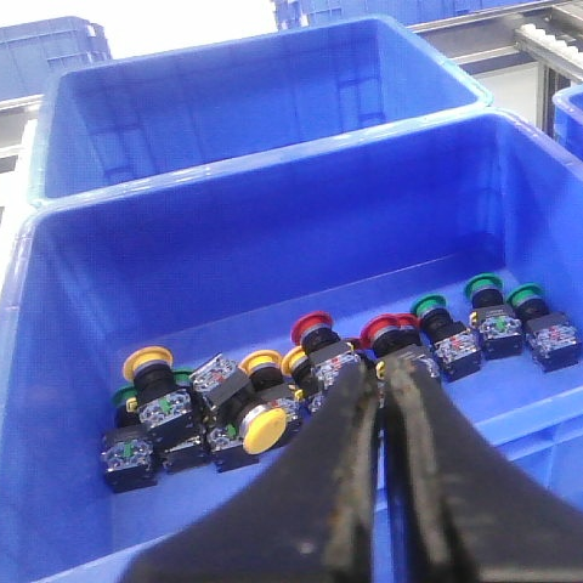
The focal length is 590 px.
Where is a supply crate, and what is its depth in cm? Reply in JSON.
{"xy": [119, 122], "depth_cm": 75.5}
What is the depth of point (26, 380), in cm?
35.9
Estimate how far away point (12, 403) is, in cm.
33.2
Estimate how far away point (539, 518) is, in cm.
6.1
